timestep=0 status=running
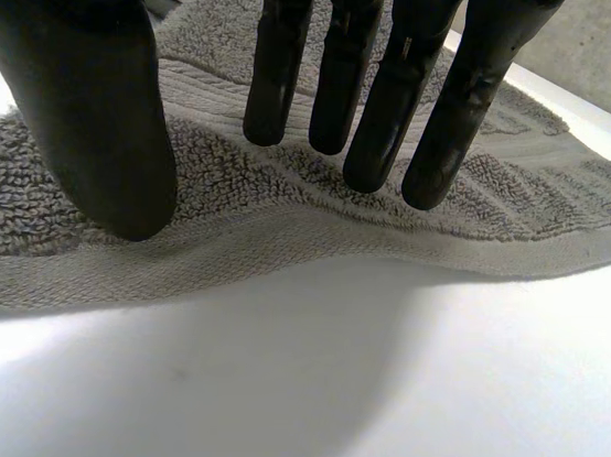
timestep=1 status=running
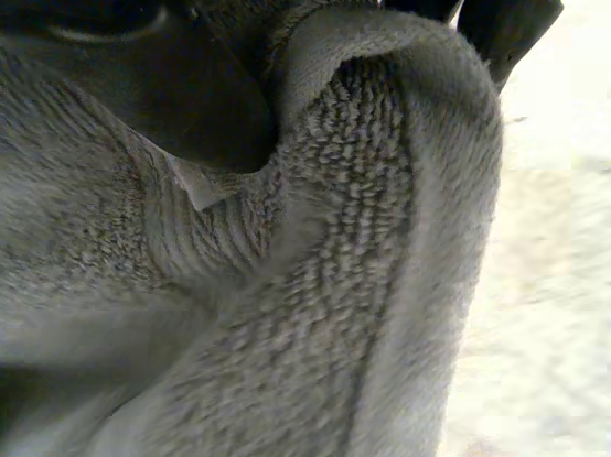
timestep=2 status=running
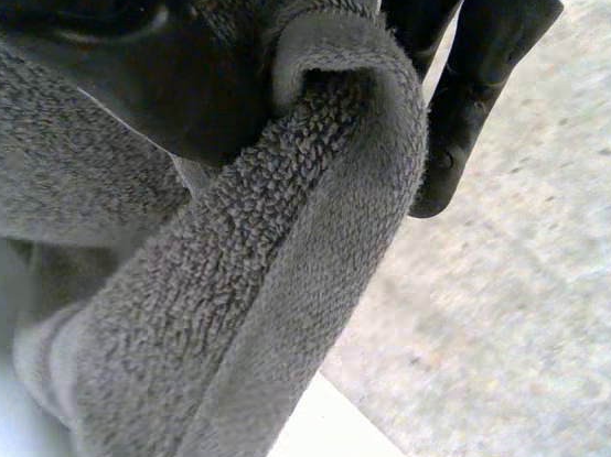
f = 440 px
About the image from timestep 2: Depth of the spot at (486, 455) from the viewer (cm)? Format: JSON {"answer_cm": 56.3}
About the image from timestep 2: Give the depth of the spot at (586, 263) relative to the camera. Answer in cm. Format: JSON {"answer_cm": 51.9}
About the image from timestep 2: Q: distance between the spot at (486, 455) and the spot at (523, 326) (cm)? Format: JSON {"answer_cm": 17.3}
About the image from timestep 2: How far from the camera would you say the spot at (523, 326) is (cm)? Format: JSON {"answer_cm": 54.2}
